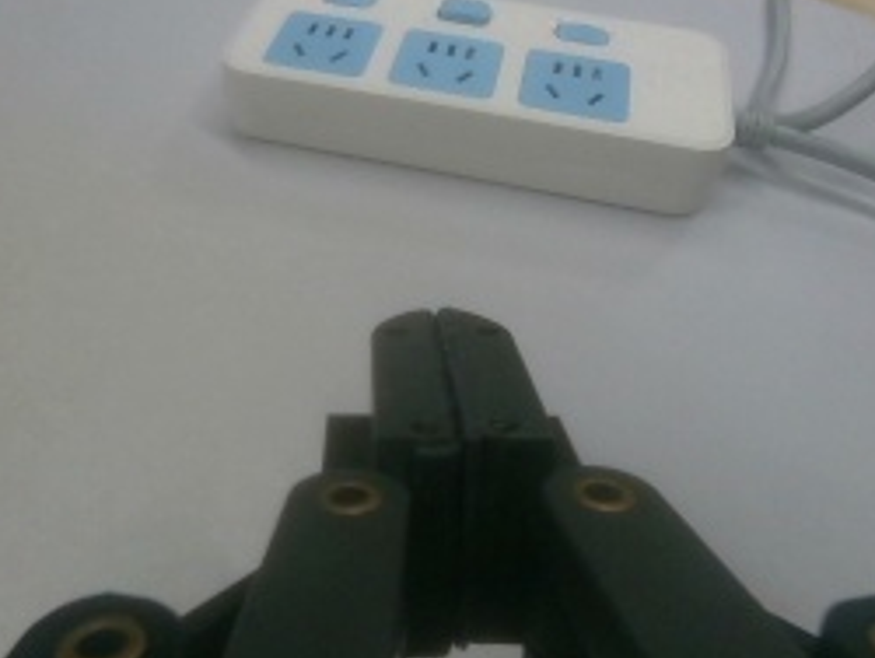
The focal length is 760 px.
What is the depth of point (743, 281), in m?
0.233
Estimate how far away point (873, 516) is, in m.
0.187
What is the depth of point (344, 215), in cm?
24.5
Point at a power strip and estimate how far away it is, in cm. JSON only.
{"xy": [561, 103], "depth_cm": 23.7}
